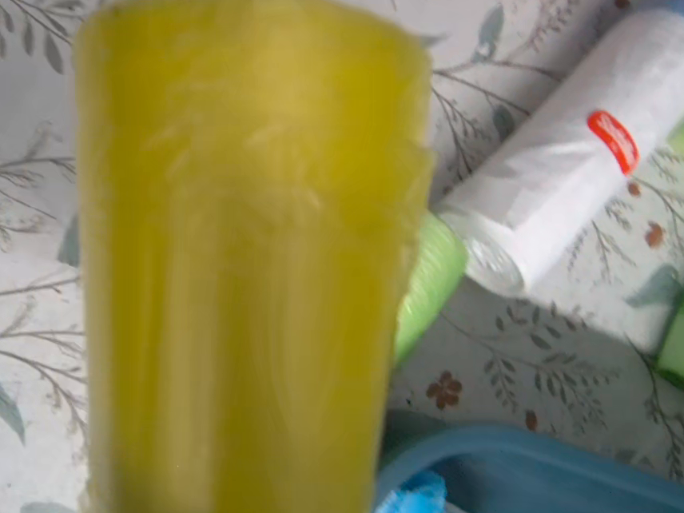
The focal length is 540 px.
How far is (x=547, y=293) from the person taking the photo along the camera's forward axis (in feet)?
0.916

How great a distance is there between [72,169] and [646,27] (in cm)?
23.2

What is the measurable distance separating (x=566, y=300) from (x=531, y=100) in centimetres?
8.8

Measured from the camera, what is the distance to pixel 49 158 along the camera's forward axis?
189 millimetres

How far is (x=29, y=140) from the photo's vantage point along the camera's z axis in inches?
7.32

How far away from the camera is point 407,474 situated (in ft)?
0.556

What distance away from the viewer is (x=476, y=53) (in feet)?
0.853

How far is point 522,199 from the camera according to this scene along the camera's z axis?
0.724 ft

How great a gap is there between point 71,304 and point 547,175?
18.7 cm

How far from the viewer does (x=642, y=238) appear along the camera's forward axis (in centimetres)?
29.8

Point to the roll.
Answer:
(246,333)

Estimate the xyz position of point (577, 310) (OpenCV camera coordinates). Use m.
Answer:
(0.105, 0.025, 0.286)

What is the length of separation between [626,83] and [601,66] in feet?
0.042

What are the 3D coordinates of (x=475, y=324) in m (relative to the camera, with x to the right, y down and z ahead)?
(0.056, 0.030, 0.265)

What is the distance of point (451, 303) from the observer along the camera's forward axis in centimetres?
26.0
